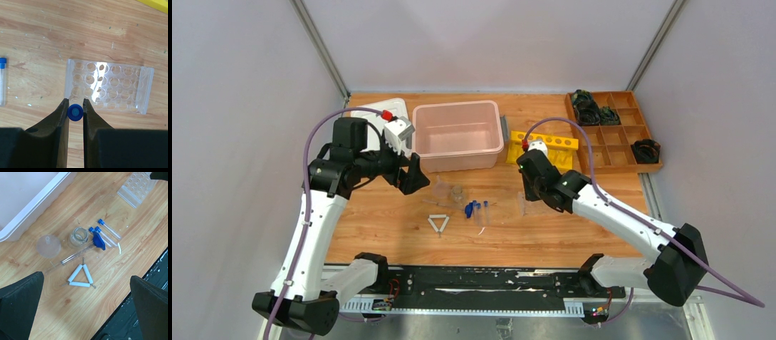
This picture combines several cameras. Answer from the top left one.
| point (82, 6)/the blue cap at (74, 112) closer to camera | the blue cap at (74, 112) |
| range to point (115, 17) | 244mm |
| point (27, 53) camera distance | 250mm |
